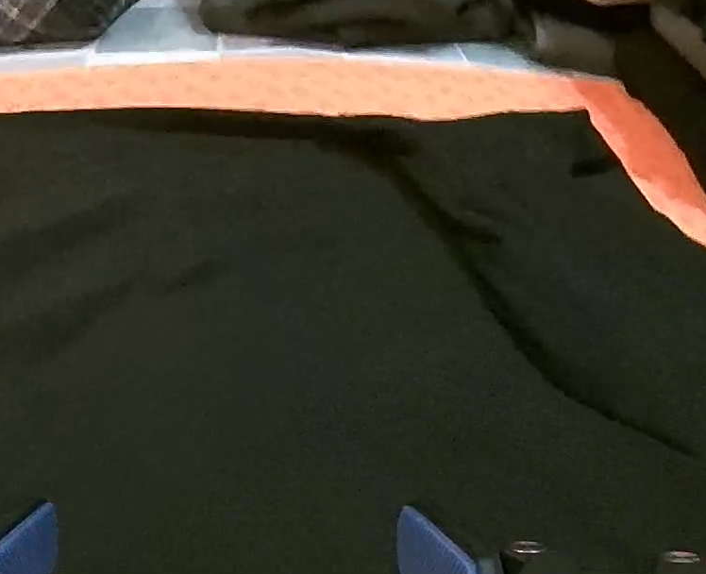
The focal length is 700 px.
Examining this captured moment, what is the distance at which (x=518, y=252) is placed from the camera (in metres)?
0.354

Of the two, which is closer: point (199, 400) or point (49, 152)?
point (199, 400)

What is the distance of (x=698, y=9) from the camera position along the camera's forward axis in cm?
41.0

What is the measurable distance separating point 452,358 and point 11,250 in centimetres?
21.2

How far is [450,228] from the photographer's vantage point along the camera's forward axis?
1.175 feet

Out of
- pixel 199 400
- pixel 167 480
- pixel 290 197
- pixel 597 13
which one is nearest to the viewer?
pixel 167 480

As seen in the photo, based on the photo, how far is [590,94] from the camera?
0.532 m

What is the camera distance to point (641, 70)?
52.1cm

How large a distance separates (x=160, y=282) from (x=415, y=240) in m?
0.127

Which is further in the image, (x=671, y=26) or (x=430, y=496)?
(x=671, y=26)

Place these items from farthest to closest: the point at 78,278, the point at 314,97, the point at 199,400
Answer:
the point at 314,97
the point at 78,278
the point at 199,400

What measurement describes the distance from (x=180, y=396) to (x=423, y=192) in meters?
0.173

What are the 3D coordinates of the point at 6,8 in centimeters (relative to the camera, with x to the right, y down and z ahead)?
(-25.4, -21.9, 46.3)

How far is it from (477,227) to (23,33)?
380mm

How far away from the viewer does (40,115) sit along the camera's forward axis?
397 mm

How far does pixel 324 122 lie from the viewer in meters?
0.399

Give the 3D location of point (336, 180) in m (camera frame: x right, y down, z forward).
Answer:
(-0.008, -0.057, 0.376)

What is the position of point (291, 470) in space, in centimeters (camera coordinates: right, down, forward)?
(-2.2, 6.7, 25.2)

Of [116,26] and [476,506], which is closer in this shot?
[476,506]

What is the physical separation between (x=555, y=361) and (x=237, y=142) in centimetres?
21.4

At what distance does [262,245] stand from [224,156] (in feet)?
0.254

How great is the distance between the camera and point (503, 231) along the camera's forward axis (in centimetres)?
35.1

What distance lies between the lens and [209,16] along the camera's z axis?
525 mm
